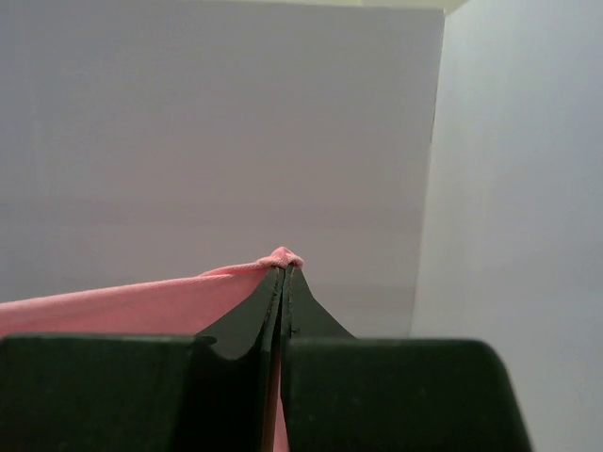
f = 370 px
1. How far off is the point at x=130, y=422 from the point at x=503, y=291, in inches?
I'd say 22 inches.
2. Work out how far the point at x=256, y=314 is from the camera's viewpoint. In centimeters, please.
Depth: 9 centimeters.
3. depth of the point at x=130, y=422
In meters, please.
Approximately 0.03 meters.
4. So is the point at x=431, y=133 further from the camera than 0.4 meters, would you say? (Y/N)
Y.
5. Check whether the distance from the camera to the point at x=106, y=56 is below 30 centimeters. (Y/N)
N.
